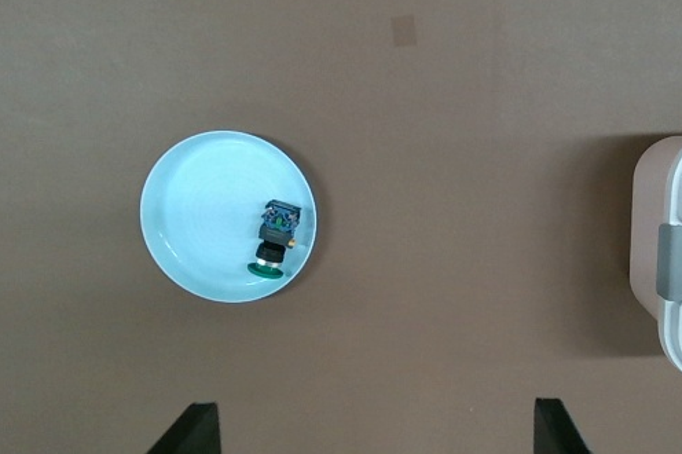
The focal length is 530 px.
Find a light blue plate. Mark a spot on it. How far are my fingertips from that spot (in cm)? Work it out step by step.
Where the fingertips would meet: at (380, 409), depth ≈ 16.4 cm
Light blue plate: at (209, 189), depth ≈ 57.0 cm
Forward = object depth − fingertip depth = 57.0 − 16.4 = 40.6 cm
Right of the fingertips ≈ -20.9 cm
Down from the fingertips ≈ -8.3 cm
Total distance = √(forward² + right² + down²) = √(40.6² + (-20.9)² + (-8.3)²) = 46.4 cm
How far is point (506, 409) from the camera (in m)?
0.625
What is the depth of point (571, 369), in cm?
61.8
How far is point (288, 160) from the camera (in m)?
0.551
